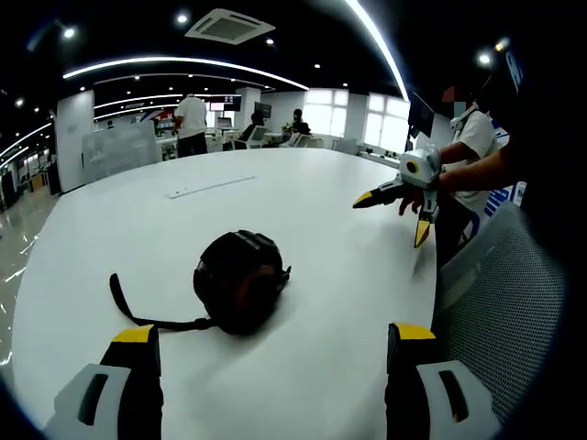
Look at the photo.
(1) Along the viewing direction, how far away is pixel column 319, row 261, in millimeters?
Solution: 269 millimeters
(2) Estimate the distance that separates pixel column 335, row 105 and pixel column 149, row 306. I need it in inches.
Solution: 252.2 inches
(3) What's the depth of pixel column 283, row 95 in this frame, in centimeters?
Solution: 573.3 centimeters
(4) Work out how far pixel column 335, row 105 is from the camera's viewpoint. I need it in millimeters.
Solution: 4872 millimeters
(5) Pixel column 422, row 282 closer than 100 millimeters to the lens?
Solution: no
